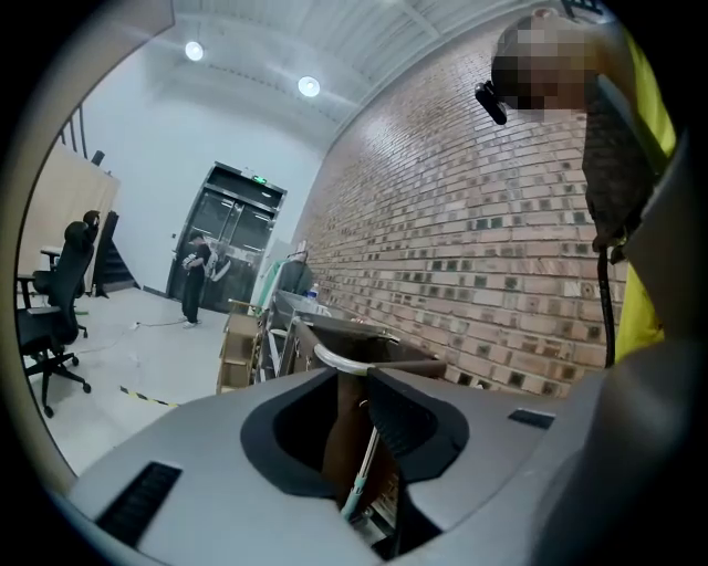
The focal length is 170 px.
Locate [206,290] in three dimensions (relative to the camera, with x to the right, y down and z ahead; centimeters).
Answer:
(-334.3, 16.0, 302.7)

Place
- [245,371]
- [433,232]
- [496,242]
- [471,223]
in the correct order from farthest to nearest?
1. [245,371]
2. [433,232]
3. [471,223]
4. [496,242]

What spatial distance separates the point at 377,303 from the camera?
3.150ft

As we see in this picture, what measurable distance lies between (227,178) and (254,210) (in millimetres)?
1031

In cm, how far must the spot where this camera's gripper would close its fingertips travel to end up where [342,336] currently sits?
48.6

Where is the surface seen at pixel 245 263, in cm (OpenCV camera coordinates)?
(-255.2, -45.3, 345.8)

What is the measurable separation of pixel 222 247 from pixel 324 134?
4.018 m

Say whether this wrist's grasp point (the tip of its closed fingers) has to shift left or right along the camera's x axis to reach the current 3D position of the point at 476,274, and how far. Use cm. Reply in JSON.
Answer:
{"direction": "right", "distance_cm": 45.6}

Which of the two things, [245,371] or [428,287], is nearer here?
[428,287]

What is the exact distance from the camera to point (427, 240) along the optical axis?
30.90 inches

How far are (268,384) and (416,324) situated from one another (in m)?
0.733

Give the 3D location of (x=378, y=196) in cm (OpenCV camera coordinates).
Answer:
(19.1, -69.9, 124.3)

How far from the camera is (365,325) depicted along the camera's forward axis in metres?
0.694

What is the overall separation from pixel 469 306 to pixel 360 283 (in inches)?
28.38

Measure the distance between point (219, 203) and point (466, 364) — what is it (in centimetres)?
469.2

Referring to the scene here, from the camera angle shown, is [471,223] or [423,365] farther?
[471,223]

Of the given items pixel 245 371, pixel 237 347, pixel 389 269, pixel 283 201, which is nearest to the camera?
pixel 389 269

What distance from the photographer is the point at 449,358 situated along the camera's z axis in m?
0.557

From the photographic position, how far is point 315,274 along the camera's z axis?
6.207ft

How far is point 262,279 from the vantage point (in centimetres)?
350.1

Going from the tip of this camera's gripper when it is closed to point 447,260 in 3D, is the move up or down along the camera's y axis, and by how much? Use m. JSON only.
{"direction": "up", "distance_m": 0.153}

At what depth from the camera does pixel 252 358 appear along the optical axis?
3.943 feet

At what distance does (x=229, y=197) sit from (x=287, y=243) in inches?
72.25

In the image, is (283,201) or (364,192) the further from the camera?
(283,201)

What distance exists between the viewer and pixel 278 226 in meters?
3.607

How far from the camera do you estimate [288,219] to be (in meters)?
3.699

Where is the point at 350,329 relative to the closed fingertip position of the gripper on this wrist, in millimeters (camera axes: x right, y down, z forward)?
(-26, 121, 496)
